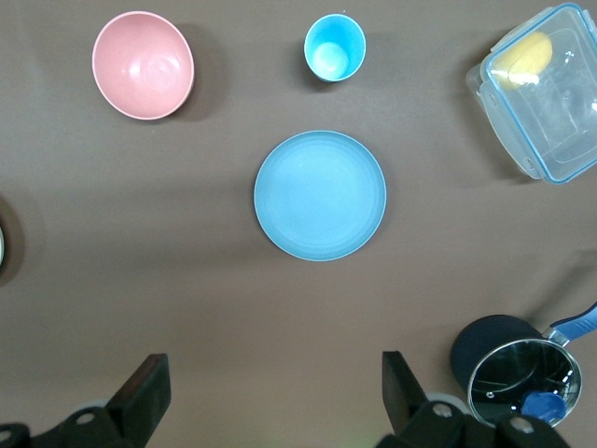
From the image, the width of the blue plate is estimated at 20.3 centimetres.
The camera sees the blue plate at a depth of 56.0 centimetres.
